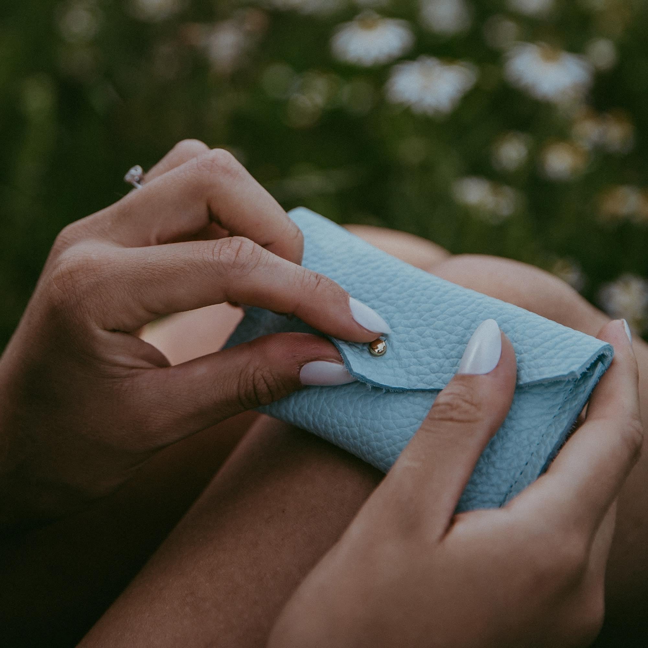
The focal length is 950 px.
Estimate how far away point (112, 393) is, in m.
0.267
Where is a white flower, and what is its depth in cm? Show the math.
Position in the image: (429, 84)
Opposite edges: (385, 88), (476, 79)
Apparent span = √((476 - 385)² + (88 - 79)²) = 91 px
True span ≈ 5.2 cm
Depth = focal length · true span / apparent span = 950 · 5.2 / 91 = 54.3 cm
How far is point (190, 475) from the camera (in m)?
0.330
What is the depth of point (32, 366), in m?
0.273
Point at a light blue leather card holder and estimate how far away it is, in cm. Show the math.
Position in the image: (432, 365)
Opposite edges: (248, 308), (572, 422)
Apparent span = √((572 - 248)² + (422 - 308)²) = 343 px
True span ≈ 9.3 cm
Depth = focal length · true span / apparent span = 950 · 9.3 / 343 = 25.8 cm
